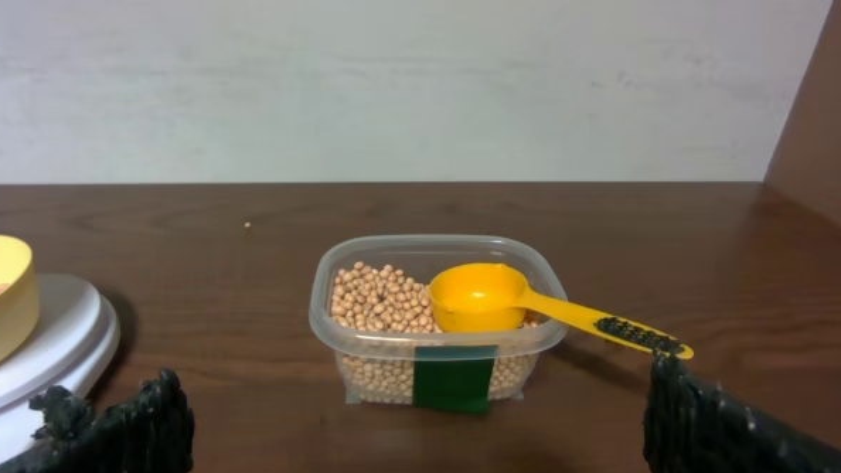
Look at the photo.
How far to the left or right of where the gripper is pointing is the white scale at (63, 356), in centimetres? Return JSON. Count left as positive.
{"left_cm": 21.6}

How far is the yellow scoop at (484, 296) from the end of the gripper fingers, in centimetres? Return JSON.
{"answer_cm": 22.3}

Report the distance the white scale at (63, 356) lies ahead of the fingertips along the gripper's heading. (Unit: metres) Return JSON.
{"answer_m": 0.158}

